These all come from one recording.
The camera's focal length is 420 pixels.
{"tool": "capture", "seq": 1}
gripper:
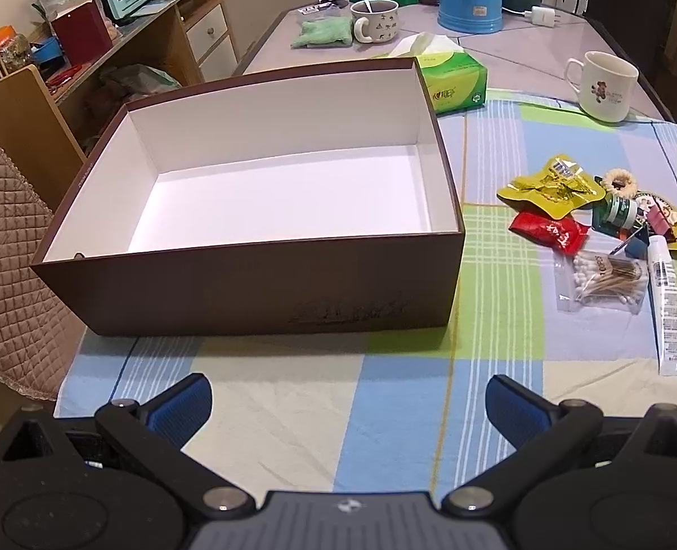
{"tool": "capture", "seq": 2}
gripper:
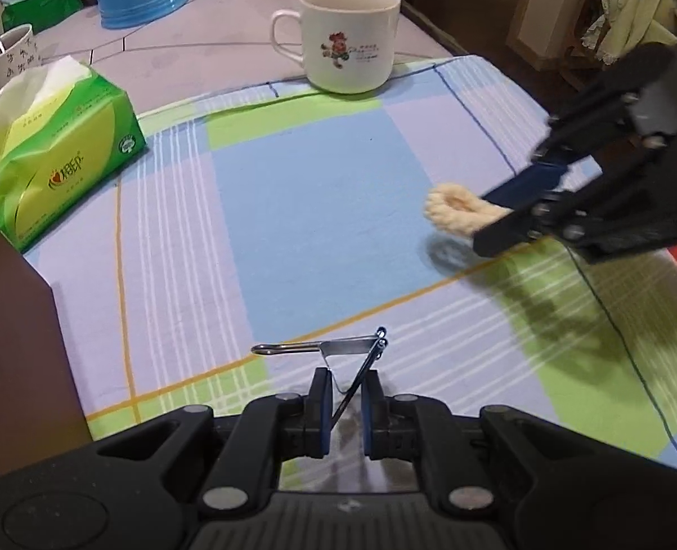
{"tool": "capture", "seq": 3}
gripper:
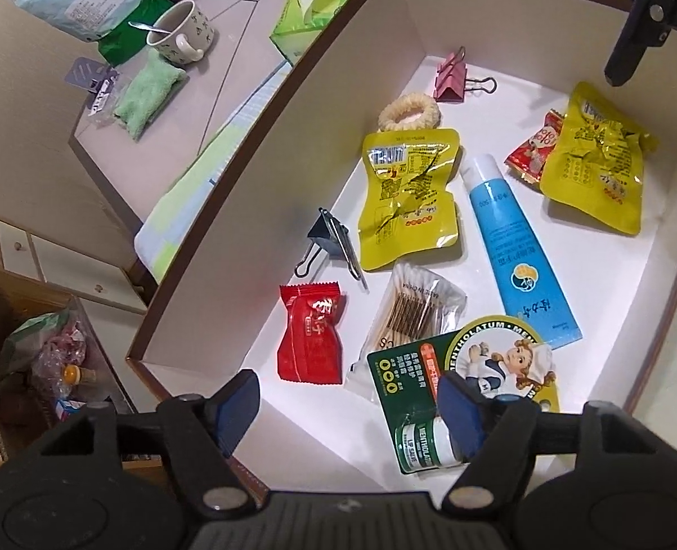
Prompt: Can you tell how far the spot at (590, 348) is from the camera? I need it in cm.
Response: From the look of it, the spot at (590, 348) is 23.4 cm from the camera.

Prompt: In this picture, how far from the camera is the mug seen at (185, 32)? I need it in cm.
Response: The picture puts the mug seen at (185, 32) at a depth of 46.2 cm.

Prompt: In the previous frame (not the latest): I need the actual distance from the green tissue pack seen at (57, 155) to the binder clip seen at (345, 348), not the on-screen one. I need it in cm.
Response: The binder clip seen at (345, 348) lies at a distance from the green tissue pack seen at (57, 155) of about 23.3 cm.

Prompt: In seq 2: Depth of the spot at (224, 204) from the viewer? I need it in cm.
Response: Measured from the camera, the spot at (224, 204) is 27.4 cm away.

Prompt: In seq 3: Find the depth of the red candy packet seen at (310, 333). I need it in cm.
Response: From where the picture was taken, the red candy packet seen at (310, 333) is about 30.0 cm away.

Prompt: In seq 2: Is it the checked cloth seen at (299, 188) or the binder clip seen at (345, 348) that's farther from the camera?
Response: Measured from the camera, the farther of the checked cloth seen at (299, 188) and the binder clip seen at (345, 348) is the checked cloth.

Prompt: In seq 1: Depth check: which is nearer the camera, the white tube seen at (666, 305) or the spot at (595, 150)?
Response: Looking at the white tube seen at (666, 305) and the spot at (595, 150), what sits nearer the lens is the white tube seen at (666, 305).

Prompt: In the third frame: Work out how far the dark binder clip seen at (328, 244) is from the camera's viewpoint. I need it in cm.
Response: The camera sees the dark binder clip seen at (328, 244) at a depth of 30.7 cm.

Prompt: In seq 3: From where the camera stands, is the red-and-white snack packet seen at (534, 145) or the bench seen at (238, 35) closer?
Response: Of the red-and-white snack packet seen at (534, 145) and the bench seen at (238, 35), the camera is closer to the red-and-white snack packet.

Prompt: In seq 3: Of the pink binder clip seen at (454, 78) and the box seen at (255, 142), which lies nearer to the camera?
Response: Out of the pink binder clip seen at (454, 78) and the box seen at (255, 142), closest to the camera is the box.

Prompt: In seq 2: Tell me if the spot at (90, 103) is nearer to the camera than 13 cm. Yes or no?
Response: no

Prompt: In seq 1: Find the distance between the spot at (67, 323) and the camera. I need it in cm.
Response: The picture puts the spot at (67, 323) at a depth of 90.0 cm.

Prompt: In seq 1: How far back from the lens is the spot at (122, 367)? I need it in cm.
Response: The z-distance from the camera to the spot at (122, 367) is 35.3 cm.

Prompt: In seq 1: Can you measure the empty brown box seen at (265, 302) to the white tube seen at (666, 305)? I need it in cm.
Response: distance from the empty brown box seen at (265, 302) to the white tube seen at (666, 305) is roughly 35.6 cm

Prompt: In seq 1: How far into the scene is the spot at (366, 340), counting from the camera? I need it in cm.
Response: The spot at (366, 340) appears at a camera distance of 34.0 cm.

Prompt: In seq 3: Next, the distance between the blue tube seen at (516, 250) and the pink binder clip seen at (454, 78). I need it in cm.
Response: The distance of the blue tube seen at (516, 250) from the pink binder clip seen at (454, 78) is about 15.9 cm.

